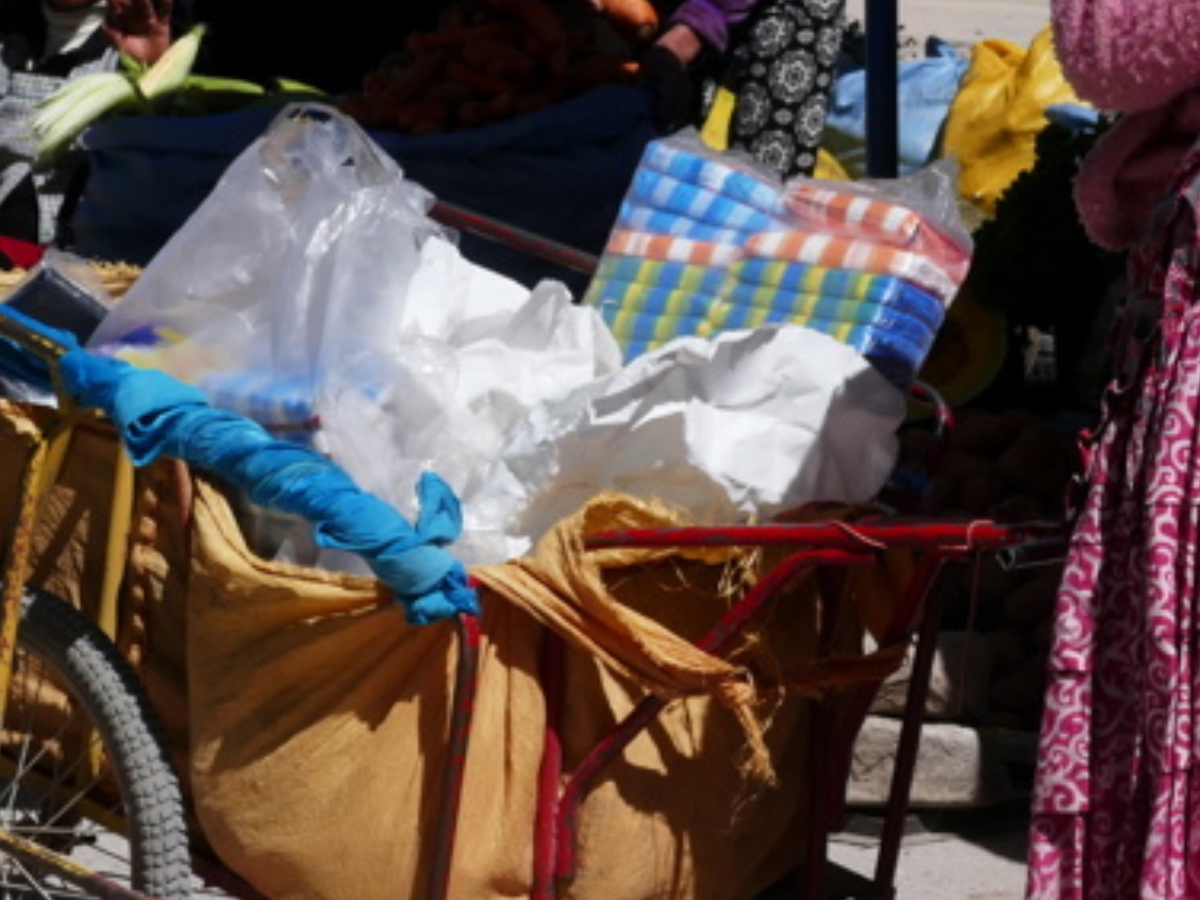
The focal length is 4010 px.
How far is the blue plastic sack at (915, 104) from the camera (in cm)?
860.9
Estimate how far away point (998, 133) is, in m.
8.164
